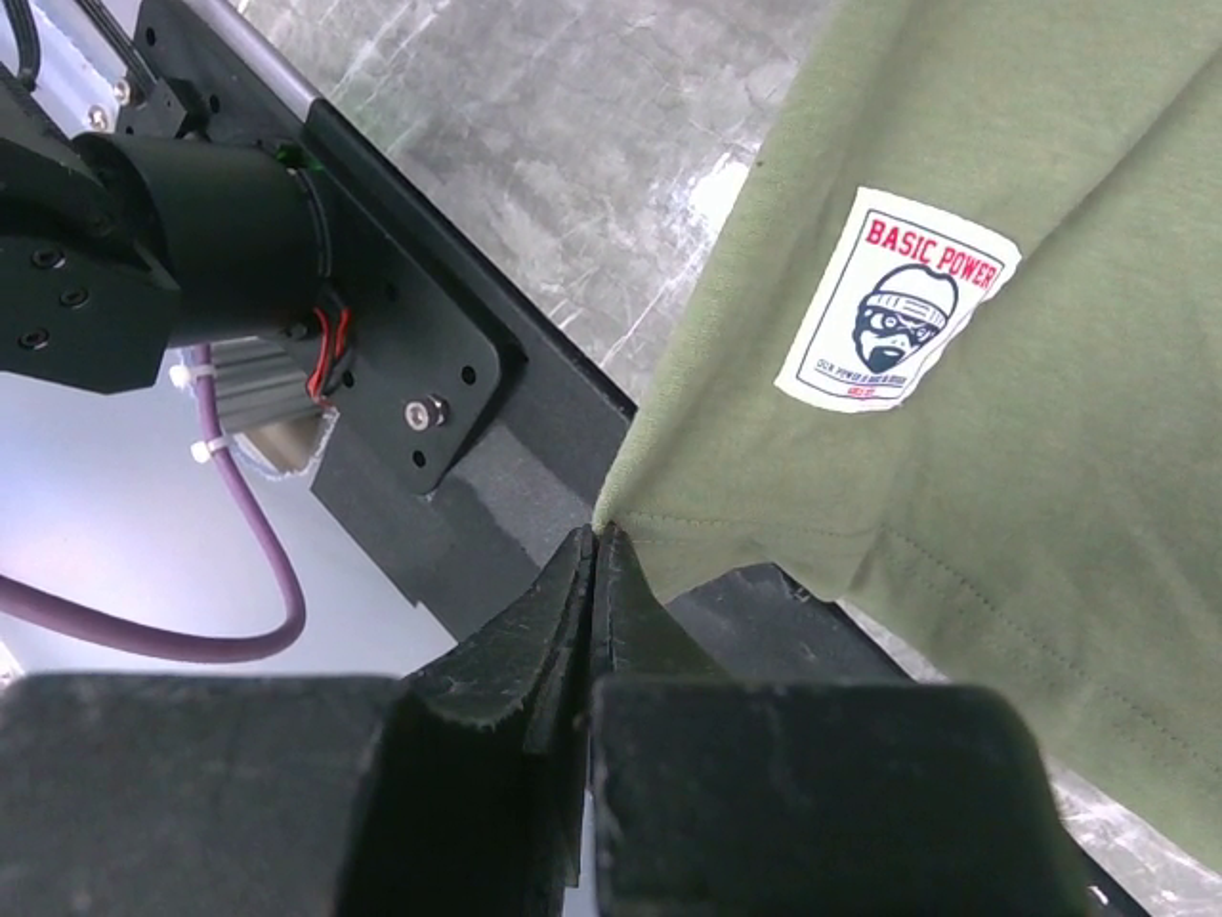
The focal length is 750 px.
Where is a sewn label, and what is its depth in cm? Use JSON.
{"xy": [909, 272], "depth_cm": 15.9}
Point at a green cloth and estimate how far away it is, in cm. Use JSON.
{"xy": [1020, 516], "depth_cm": 17.7}
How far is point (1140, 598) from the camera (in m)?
0.169
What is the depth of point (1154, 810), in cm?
18.0
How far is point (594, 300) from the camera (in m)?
0.220
